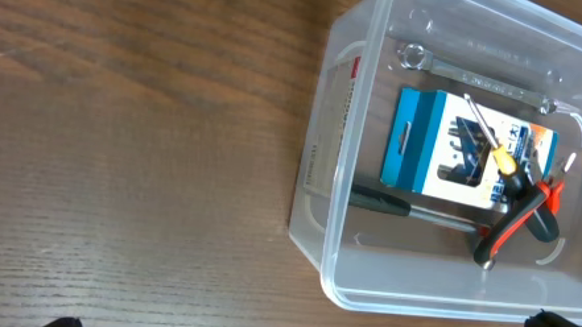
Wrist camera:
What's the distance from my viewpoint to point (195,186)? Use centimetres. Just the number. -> 28.6
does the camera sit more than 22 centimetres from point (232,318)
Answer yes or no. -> Yes.
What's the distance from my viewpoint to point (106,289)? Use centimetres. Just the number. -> 27.3
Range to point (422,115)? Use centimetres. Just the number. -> 31.0
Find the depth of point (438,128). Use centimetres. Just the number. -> 30.4
